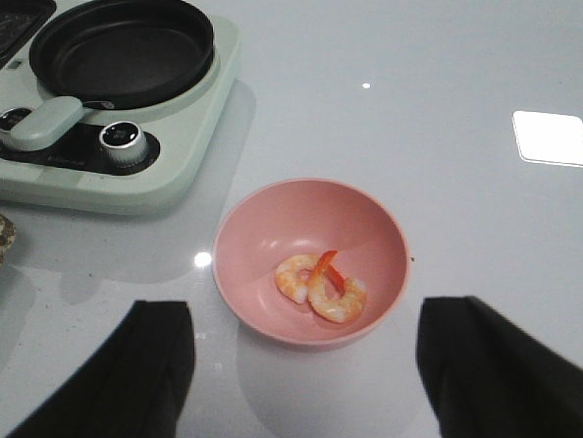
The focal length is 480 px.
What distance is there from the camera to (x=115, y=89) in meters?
0.437

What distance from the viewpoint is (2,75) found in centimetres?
44.8

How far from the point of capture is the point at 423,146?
46.8 cm

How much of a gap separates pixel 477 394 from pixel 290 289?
0.927 feet

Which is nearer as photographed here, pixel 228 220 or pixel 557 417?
pixel 557 417

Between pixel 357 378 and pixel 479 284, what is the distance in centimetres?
12.4

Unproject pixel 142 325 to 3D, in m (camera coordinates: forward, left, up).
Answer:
(0.097, 0.029, -0.021)

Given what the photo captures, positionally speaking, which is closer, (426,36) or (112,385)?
(112,385)

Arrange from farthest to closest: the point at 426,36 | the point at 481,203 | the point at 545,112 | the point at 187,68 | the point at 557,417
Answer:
the point at 426,36
the point at 545,112
the point at 187,68
the point at 481,203
the point at 557,417

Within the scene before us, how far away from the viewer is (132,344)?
0.298 ft

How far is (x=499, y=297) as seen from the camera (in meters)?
0.367

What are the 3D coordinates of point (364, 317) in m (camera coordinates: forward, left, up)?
(0.337, -0.051, -0.069)

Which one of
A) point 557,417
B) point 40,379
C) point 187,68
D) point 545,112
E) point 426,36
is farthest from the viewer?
point 426,36

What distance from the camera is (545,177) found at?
0.442m

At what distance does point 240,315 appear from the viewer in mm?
302

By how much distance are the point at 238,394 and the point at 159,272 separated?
4.63 inches

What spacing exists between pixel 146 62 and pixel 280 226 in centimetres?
22.2

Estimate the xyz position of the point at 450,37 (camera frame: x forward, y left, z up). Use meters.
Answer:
(0.586, -0.197, 0.223)

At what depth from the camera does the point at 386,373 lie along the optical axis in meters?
0.332

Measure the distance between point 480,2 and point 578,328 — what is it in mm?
472

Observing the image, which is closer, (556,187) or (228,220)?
(228,220)

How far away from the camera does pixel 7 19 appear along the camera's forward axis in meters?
0.521

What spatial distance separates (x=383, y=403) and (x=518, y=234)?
18.8cm
